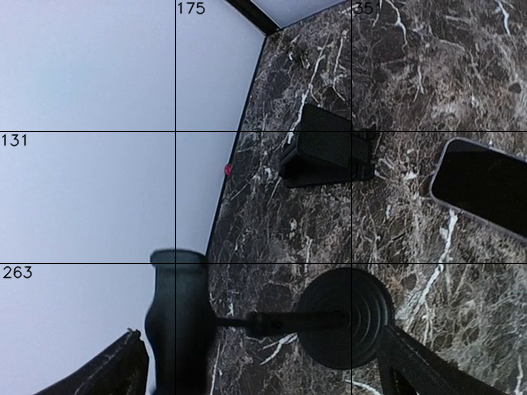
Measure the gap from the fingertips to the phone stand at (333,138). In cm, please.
26.1
